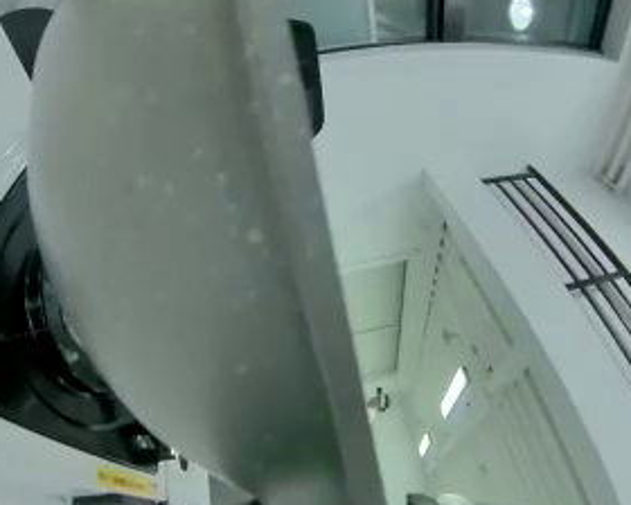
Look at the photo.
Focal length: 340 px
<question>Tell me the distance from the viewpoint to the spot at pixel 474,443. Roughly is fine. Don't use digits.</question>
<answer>Three hundred thirty-seven centimetres</answer>
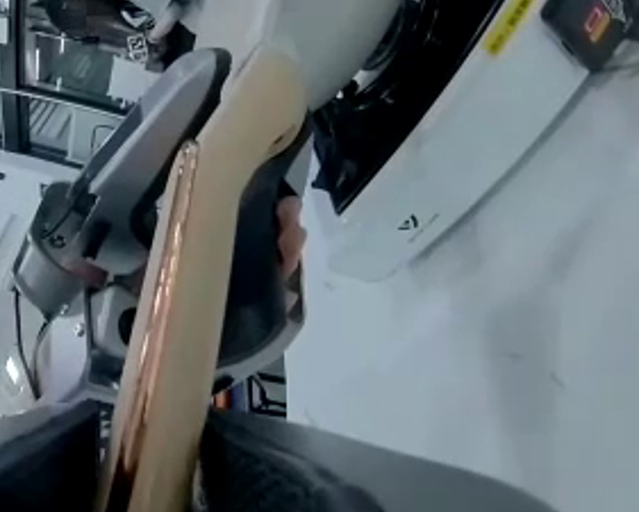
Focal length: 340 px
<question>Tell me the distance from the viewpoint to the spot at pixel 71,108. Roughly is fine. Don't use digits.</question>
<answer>Two hundred seventy-five centimetres</answer>
